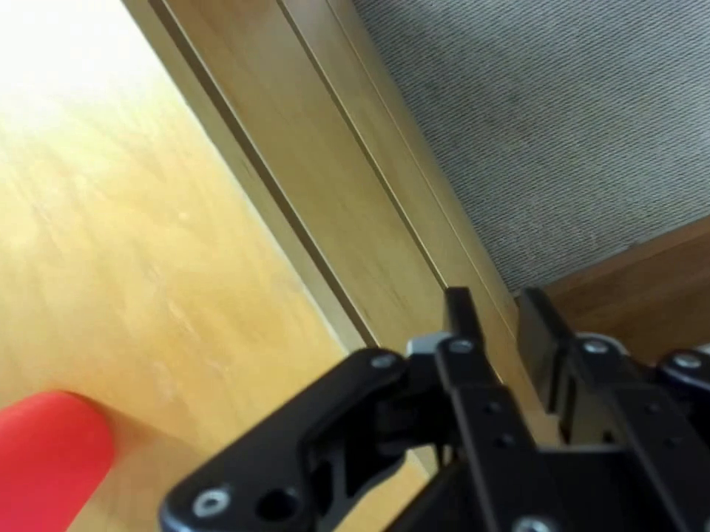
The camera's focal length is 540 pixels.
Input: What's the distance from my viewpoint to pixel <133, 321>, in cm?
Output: It's 27.8 centimeters away.
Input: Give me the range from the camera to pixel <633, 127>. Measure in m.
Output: Approximately 0.915 meters.
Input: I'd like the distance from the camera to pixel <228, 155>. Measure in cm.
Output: It's roughly 24.4 centimeters from the lens.
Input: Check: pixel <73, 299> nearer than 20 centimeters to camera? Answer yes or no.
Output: no
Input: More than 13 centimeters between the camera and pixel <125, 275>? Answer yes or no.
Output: yes
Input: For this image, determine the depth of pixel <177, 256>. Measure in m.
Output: The depth is 0.261 meters.
